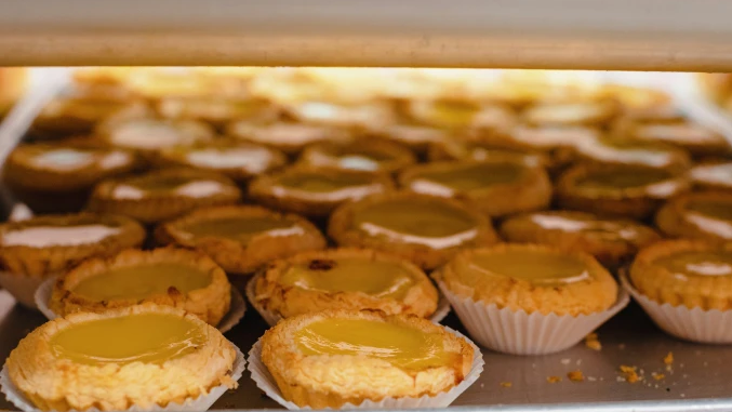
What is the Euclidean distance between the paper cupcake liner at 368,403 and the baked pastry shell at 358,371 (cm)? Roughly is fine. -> 1
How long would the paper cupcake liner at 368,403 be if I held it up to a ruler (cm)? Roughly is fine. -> 8
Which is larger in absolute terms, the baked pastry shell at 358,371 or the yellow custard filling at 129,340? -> baked pastry shell
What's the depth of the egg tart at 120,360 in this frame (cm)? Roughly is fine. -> 43
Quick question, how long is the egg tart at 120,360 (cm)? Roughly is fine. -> 8
